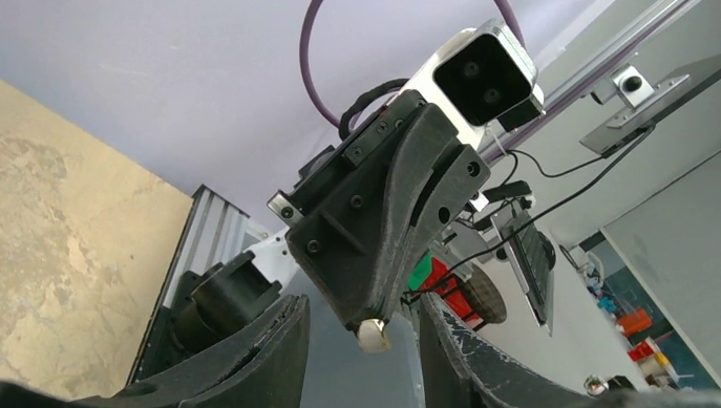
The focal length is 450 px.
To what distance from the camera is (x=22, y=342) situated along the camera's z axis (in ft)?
1.450

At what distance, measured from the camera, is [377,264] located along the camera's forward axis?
0.169 meters

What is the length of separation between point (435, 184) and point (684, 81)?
1.979ft

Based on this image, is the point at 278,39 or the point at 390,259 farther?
the point at 278,39

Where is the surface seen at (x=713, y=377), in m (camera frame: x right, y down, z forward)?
(1.810, 0.886, 2.144)

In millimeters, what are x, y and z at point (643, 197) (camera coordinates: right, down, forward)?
(1825, -41, 2786)

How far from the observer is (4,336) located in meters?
0.435

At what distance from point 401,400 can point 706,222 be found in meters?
2.586

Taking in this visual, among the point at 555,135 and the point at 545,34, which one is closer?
the point at 545,34

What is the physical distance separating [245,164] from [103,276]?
30.5 cm

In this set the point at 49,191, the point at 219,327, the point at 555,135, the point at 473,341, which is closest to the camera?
the point at 473,341

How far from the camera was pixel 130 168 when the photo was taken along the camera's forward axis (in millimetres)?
708

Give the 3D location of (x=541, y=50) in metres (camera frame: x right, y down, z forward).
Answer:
(0.313, -0.265, 0.774)

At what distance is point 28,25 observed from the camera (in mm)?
627

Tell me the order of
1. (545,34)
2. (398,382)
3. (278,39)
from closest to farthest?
1. (278,39)
2. (545,34)
3. (398,382)

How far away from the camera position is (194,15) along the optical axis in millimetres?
647

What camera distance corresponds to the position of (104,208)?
0.622 meters

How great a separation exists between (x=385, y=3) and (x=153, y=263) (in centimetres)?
50.0

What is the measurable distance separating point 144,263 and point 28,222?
5.27 inches

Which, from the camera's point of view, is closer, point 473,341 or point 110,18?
point 473,341

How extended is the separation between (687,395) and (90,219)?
67.2 cm

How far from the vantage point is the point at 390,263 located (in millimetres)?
173

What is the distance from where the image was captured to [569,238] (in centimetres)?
292.9
